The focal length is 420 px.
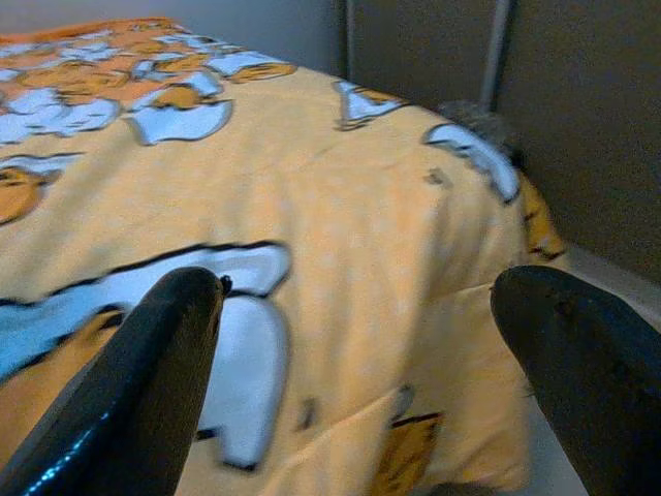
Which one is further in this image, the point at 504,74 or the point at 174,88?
the point at 504,74

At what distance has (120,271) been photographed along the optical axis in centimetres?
29.6

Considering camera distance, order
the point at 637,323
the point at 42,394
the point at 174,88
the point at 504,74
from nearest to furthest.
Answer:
the point at 637,323
the point at 42,394
the point at 174,88
the point at 504,74

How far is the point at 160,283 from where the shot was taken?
0.090 meters

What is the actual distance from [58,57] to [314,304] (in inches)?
36.07

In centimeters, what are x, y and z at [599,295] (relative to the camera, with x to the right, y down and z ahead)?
(4.9, 0.9, 7.7)

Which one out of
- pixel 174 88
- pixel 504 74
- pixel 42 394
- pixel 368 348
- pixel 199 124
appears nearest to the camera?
pixel 42 394

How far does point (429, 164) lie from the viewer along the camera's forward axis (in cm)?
38.9

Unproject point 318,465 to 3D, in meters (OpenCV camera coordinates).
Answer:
(-0.008, 0.146, 0.278)

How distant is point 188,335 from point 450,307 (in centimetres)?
32.6

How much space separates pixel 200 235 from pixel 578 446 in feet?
0.957

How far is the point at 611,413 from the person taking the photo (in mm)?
67

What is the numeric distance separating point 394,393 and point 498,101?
3.283ft

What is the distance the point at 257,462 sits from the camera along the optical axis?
26.9 cm

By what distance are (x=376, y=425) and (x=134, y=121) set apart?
42.6cm

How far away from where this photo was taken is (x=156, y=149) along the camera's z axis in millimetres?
436

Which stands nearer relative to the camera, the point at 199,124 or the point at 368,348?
the point at 368,348

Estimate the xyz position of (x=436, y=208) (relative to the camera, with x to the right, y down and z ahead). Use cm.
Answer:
(8.9, -3.1, 35.3)

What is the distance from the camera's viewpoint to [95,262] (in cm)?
30.3

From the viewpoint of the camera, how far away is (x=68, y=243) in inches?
12.52

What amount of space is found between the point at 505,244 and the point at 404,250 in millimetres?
126

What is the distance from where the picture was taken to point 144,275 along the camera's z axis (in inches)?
11.55
